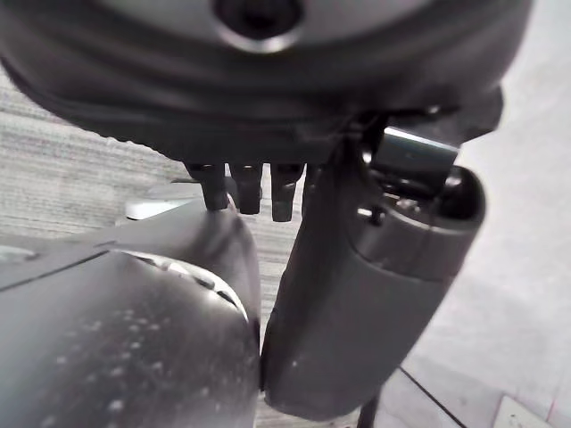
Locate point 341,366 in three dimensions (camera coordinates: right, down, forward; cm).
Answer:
(1.3, 3.5, 6.5)

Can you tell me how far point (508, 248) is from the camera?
1.746 feet

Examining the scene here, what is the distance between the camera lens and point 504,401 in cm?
49.5

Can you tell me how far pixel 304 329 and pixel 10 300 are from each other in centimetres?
6.5

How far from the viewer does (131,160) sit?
1.782ft

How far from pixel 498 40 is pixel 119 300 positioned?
8.9 centimetres

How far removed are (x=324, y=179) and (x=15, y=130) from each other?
676 mm

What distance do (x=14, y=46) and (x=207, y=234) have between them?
8.2 cm

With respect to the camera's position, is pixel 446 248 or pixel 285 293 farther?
pixel 285 293

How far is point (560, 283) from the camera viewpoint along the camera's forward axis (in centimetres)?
44.5

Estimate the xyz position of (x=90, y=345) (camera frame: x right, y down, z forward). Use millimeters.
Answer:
(-37, 23, 51)

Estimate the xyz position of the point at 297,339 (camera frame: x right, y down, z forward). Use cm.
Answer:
(0.3, 2.9, 6.7)

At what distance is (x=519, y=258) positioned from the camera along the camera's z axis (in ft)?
1.677

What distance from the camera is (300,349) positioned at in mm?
67

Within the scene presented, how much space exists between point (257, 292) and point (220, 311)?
36 millimetres

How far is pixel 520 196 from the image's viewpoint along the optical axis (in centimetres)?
52.6

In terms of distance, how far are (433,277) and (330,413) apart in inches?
2.12

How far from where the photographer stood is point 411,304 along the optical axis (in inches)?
2.04

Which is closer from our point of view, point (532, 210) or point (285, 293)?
point (285, 293)

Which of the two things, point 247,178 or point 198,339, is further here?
point 247,178

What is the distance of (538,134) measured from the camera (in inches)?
20.21

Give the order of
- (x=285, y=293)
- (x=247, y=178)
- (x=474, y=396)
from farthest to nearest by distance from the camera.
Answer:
(x=474, y=396) > (x=247, y=178) > (x=285, y=293)

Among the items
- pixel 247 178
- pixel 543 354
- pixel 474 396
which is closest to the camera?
pixel 247 178
